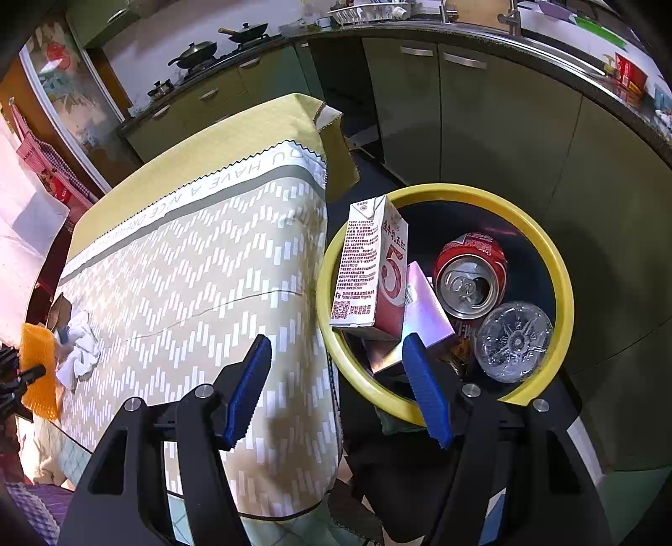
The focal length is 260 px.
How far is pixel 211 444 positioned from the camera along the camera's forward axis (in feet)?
0.17

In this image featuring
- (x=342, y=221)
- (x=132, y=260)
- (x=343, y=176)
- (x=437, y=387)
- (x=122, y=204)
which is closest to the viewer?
(x=437, y=387)

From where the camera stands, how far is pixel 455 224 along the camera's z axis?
257mm

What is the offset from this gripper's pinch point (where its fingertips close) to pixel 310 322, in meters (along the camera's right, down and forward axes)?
(-0.018, -0.004, 0.055)

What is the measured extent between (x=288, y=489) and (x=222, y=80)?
1.85 metres

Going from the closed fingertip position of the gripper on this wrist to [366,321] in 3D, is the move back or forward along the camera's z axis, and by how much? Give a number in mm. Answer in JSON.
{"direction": "forward", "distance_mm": 41}

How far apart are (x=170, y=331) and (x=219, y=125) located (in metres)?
0.34

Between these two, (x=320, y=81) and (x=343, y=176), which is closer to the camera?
(x=343, y=176)

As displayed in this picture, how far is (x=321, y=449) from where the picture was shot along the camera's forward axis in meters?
0.13

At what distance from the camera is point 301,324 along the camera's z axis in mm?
170

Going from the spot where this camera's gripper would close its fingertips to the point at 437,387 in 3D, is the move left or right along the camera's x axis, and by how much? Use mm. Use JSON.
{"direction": "right", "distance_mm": 35}

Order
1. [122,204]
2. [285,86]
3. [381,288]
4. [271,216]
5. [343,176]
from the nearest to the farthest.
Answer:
[381,288], [271,216], [122,204], [343,176], [285,86]

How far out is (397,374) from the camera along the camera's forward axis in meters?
0.22

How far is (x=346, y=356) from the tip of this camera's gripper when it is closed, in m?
0.06

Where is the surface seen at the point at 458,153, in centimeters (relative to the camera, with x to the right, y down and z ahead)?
(37.9, -37.4, 65.6)

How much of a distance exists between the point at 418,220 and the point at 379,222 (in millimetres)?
89

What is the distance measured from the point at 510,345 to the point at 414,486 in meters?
0.71

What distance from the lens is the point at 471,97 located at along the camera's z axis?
465 millimetres

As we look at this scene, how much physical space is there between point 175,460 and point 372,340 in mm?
185

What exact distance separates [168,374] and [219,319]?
0.06 m

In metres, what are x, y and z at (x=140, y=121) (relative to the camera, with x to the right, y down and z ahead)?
(-1.254, -1.010, 1.089)

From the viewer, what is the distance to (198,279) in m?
0.20

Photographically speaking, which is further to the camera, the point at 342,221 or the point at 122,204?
the point at 342,221

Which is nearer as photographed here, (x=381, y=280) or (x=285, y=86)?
(x=381, y=280)

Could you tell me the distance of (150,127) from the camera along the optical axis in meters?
1.16

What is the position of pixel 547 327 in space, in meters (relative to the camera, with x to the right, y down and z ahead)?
(0.162, 0.039, 0.144)

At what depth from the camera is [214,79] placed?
114.2 cm
